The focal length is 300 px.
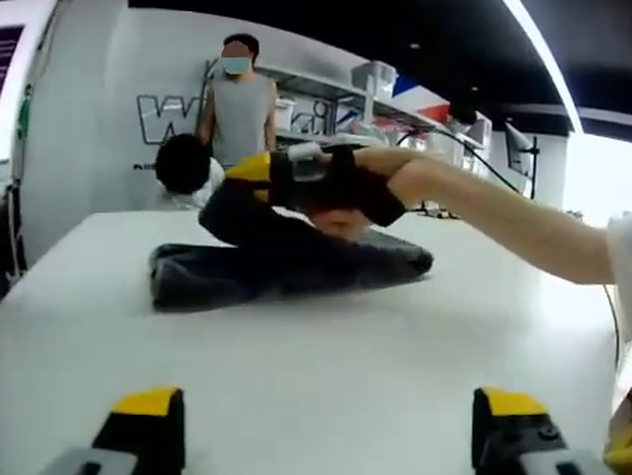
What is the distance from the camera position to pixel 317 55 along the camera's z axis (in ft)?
9.889

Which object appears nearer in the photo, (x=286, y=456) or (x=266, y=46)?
(x=286, y=456)

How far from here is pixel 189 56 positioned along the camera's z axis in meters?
2.141

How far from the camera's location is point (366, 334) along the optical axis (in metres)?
0.255

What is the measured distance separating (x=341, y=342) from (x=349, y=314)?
59mm

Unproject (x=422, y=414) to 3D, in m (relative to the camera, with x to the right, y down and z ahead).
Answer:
(0.064, 0.109, 0.151)

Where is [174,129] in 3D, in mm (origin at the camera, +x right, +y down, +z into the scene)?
(-1236, -941, 2231)

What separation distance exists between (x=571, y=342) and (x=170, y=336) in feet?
1.340

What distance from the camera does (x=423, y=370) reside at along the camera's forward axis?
0.198 metres

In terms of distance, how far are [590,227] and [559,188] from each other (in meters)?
6.092

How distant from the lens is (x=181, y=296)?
10.88 inches

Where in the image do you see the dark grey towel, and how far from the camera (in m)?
(286, 265), 0.335 m

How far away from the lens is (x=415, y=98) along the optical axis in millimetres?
4072

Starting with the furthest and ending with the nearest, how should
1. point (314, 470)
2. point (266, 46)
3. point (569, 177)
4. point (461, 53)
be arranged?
point (569, 177) → point (461, 53) → point (266, 46) → point (314, 470)

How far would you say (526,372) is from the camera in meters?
0.183

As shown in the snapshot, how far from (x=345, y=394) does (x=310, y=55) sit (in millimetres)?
3565

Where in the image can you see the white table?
[321, 398]

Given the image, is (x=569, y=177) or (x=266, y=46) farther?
(x=569, y=177)

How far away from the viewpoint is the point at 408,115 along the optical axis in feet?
11.129
